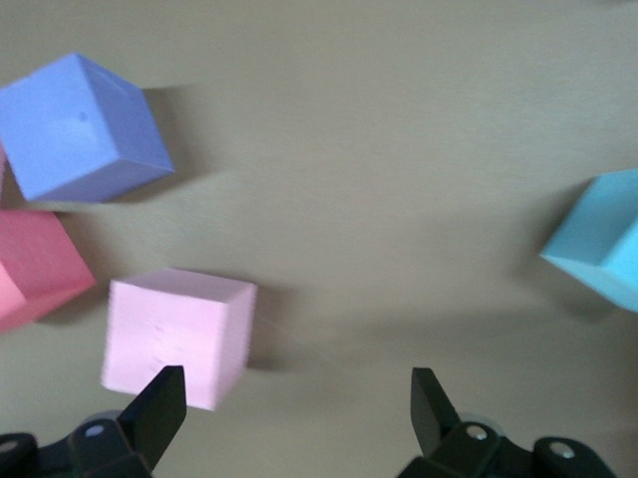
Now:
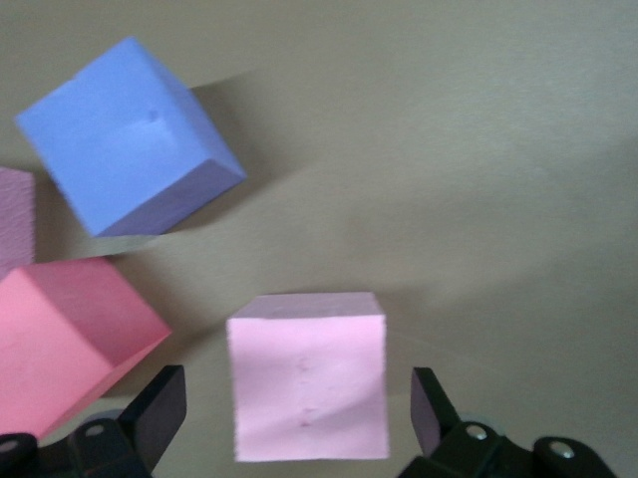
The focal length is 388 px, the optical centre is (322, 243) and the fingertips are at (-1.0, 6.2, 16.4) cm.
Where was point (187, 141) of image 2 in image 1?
[105, 142]
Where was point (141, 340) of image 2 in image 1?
[63, 283]
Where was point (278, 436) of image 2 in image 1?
[132, 374]
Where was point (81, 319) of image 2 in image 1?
[11, 259]
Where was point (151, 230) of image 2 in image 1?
[88, 199]
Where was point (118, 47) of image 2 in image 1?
[65, 58]
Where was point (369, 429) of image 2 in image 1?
[199, 385]
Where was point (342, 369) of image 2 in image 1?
[188, 336]
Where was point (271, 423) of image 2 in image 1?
[129, 364]
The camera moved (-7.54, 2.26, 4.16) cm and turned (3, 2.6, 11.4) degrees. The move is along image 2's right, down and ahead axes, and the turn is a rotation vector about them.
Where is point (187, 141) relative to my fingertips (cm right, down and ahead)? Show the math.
Same point in image 1: (105, 142)
Lens distortion: small
With the camera's turn undone = (105, 142) rotated by (-3, -2.6, -11.4) degrees = (69, 208)
Disparity in x = 69 - 187 = -118 px
Pixels from centre = 69 - 322 = -253 px
Depth = (focal length * move right - pixels from centre * move ahead) / disparity = (388 * (-7.54) - (-253) * 4.16) / (-118) = (-2925.52 - (-1052.48)) / (-118) = -1873.04 / (-118) = 15.9 cm
Right of the camera = (x - centre x) * depth / focal length = (187 - 322) * 15.9 / 388 = -5.5 cm
Down from the camera = (y - centre y) * depth / focal length = (141 - 243) * 15.9 / 388 = -4.2 cm
From the fingertips = (right, down, depth) - fingertips = (-5.5, -4.2, 15.9) - (-1.0, 6.2, 16.4) = (-4.5, -10.4, -0.5) cm
Between the fingers? no
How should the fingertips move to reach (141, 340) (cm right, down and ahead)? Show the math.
Same point in image 1: (63, 283)
Lens distortion: small
With the camera's turn undone = (63, 283) rotated by (-3, -2.6, -11.4) degrees = (50, 360)
Disparity in x = 50 - 141 = -91 px
Pixels from centre = 50 - 322 = -272 px
Depth = (focal length * move right - pixels from centre * move ahead) / disparity = (388 * (-7.54) - (-272) * 4.16) / (-91) = (-2925.52 - (-1131.52)) / (-91) = -1794 / (-91) = 19.7 cm
Right of the camera = (x - centre x) * depth / focal length = (141 - 322) * 19.7 / 388 = -9.2 cm
Down from the camera = (y - centre y) * depth / focal length = (340 - 243) * 19.7 / 388 = 4.9 cm
From the fingertips = (right, down, depth) - fingertips = (-9.2, 4.9, 19.7) - (-1.0, 6.2, 16.4) = (-8.2, -1.3, 3.3) cm
Between the fingers? no
